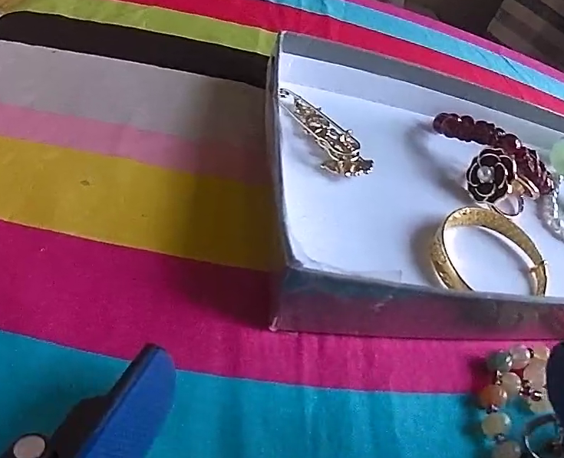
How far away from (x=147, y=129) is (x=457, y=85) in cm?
19.1

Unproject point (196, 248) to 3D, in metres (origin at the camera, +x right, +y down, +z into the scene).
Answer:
(-0.031, 0.007, 0.170)

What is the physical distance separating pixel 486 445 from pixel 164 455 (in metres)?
0.104

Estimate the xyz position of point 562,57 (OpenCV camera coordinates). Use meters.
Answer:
(0.546, -0.344, 0.775)

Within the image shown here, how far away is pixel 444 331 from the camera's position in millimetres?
160

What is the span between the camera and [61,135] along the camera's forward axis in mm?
194

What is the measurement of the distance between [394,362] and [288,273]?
0.054 m

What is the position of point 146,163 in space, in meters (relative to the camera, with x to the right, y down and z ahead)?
(-0.058, -0.027, 0.195)

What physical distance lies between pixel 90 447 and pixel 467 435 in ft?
0.395

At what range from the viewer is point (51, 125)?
7.72 inches

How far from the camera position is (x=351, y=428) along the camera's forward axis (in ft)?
0.443

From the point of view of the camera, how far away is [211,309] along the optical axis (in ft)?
0.504

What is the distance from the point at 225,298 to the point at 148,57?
167mm

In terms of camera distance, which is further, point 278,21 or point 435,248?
point 278,21

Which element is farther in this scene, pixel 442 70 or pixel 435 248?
pixel 442 70

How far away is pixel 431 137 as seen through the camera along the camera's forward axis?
0.267 metres

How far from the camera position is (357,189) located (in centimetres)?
21.3

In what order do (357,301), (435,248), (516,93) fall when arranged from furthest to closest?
1. (516,93)
2. (435,248)
3. (357,301)

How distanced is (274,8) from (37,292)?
0.306 m

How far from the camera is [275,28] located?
0.330 metres

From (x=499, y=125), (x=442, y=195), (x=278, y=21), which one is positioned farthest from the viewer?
(x=278, y=21)

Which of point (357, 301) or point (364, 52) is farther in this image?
point (364, 52)

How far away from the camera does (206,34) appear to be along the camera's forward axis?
0.295m
